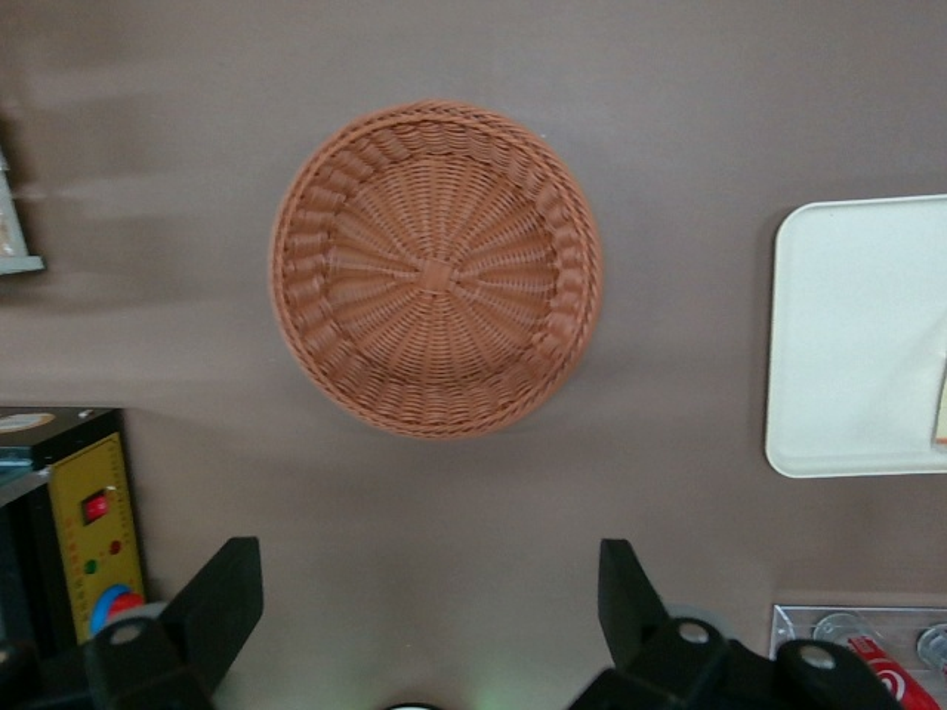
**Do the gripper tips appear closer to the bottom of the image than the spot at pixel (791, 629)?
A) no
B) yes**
A

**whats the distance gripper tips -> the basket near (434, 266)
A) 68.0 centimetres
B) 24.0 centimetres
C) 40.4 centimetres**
C

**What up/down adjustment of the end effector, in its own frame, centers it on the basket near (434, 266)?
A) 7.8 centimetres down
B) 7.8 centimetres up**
B

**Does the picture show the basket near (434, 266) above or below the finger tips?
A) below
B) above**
B

